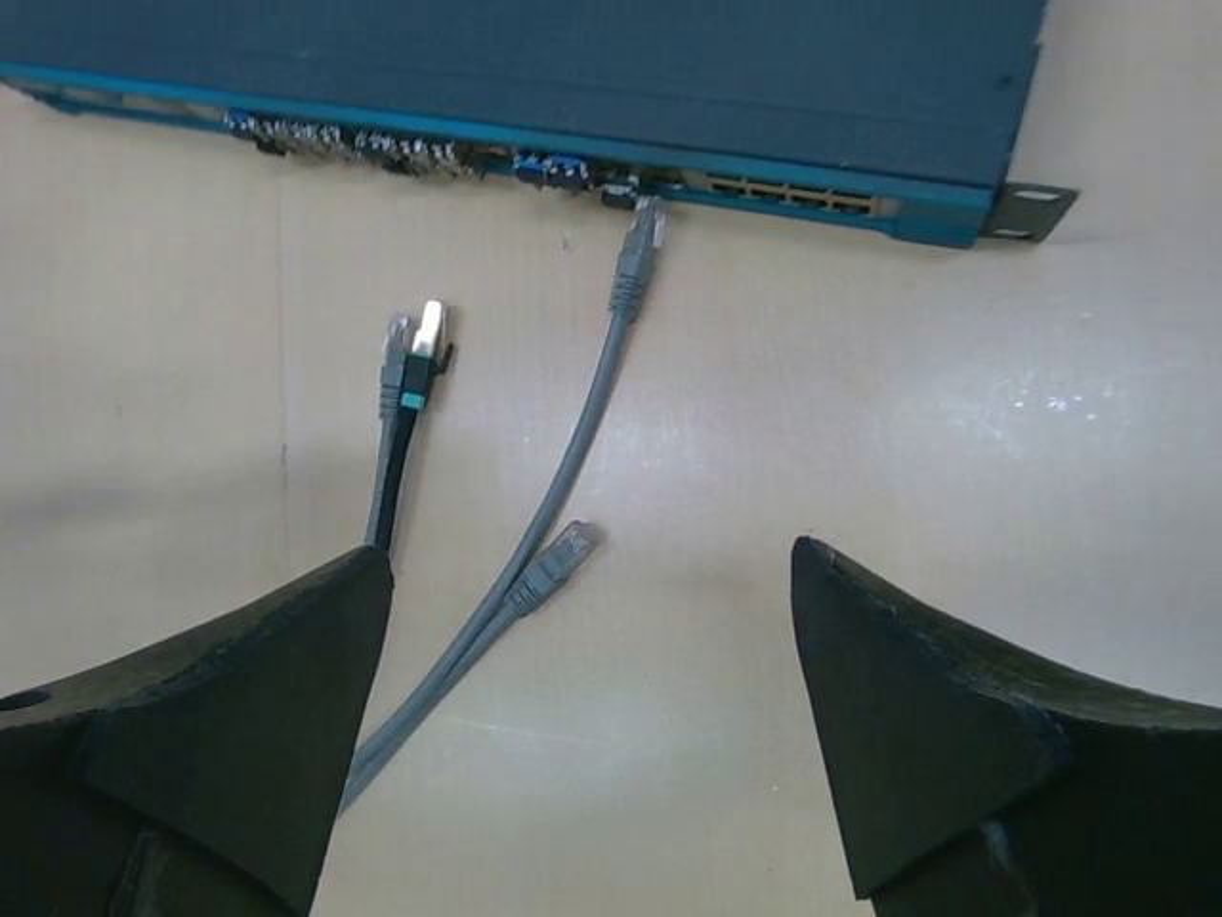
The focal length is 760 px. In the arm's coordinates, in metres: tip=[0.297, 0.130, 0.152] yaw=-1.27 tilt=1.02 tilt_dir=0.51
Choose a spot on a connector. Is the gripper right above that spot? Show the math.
Connector: pixel (638, 256)
Spot straight below the gripper: (720, 555)
Offset right in the image ≈ -0.021 m
Offset up in the image ≈ 0.107 m
Image right, in the arm's axes = (cos(yaw), sin(yaw)) = (cos(-1.27), sin(-1.27)) = (0.296, -0.955)
Image up, in the arm's axes = (-sin(yaw), cos(yaw)) = (0.955, 0.296)
Move = offset right · image right + offset up · image up = -0.021 · (0.296, -0.955) + 0.107 · (0.955, 0.296) = (0.096, 0.052) m
Target = tip + move = (0.297, 0.130) + (0.096, 0.052) = (0.393, 0.182) m
Length of the move = √(0.096² + 0.052²) = 0.109 m
Lined up (within 0.02 m)? 0.109 ≥ 0.02, so no
